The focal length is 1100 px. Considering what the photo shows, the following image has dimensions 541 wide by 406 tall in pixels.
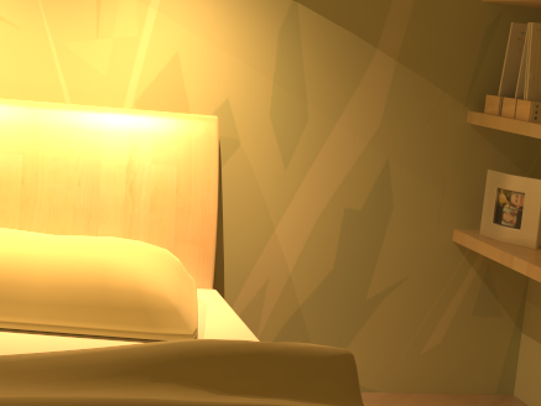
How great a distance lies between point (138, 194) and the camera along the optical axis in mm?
3255

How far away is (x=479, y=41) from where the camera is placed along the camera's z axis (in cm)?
363

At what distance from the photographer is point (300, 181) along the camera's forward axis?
3549mm

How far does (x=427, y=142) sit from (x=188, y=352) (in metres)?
1.64

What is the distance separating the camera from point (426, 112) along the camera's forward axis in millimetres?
3620

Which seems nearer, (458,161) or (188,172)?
(188,172)

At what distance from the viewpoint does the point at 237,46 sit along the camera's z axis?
11.2 feet

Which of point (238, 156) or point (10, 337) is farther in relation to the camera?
point (238, 156)

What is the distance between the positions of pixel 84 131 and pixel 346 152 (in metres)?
0.86

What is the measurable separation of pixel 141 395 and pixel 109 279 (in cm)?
61

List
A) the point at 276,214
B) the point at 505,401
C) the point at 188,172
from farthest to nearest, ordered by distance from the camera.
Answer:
1. the point at 505,401
2. the point at 276,214
3. the point at 188,172

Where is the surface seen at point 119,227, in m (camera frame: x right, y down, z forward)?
(-0.45, 0.07, 3.23)

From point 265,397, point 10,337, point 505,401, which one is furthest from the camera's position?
point 505,401

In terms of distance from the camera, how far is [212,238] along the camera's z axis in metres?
3.31

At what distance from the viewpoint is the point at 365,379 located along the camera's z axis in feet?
12.2

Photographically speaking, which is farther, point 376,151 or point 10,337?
point 376,151

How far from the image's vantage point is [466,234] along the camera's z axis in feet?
11.9

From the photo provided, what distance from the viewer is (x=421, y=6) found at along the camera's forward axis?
356 centimetres

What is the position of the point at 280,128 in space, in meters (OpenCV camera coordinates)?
(0.03, -0.24, 3.50)

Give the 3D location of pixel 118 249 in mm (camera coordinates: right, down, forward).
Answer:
(-402, 122, 2890)

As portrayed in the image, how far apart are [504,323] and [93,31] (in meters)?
1.72

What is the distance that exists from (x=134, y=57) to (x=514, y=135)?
51.6 inches

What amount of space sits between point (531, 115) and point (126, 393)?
66.7 inches
